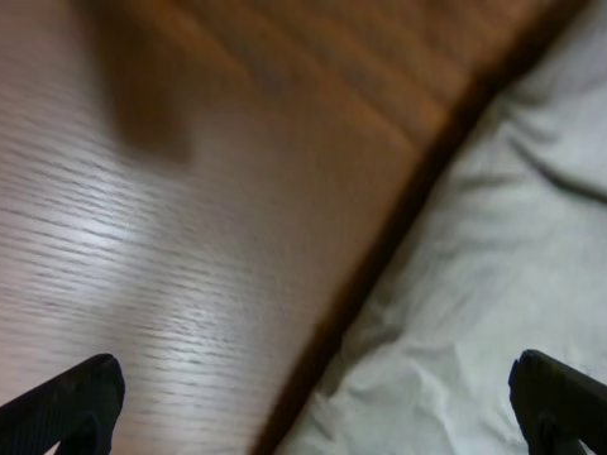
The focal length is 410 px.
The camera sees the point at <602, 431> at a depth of 6.3 centimetres.
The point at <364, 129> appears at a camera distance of 16.5 centimetres.
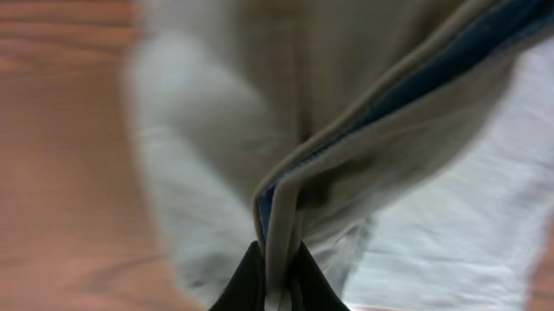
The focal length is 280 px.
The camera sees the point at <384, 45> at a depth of 17.8 centimetres.
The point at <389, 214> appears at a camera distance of 22.2 centimetres.
